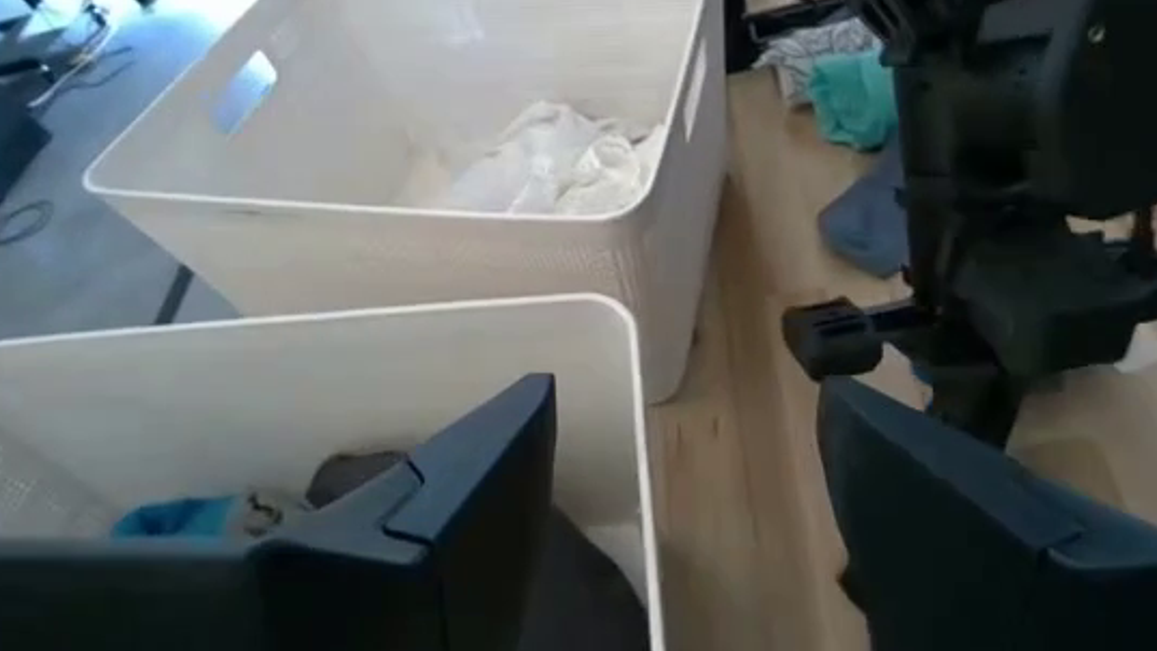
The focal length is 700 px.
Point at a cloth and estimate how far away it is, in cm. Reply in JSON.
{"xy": [849, 76], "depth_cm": 58.8}
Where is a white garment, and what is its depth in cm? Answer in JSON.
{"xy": [567, 164], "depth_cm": 52.6}
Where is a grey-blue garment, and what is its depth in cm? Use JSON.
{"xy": [865, 216], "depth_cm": 55.9}
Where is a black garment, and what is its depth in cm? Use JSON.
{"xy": [587, 615], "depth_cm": 33.7}
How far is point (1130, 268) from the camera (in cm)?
26.5
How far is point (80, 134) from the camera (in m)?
2.978
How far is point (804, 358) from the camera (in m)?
0.325
